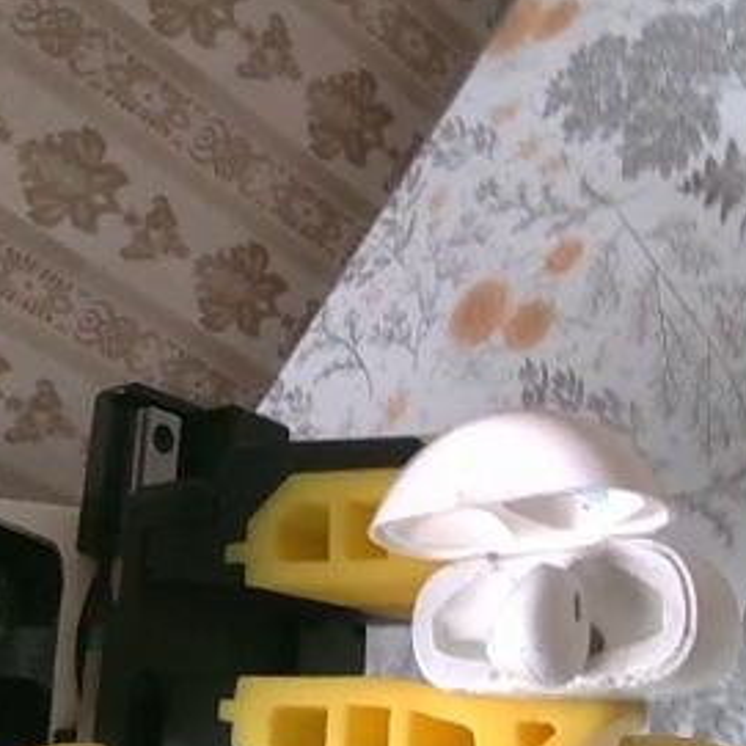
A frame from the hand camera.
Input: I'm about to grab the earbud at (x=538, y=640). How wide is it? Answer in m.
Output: about 0.013 m
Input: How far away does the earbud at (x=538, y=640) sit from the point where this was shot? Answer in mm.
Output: about 143 mm
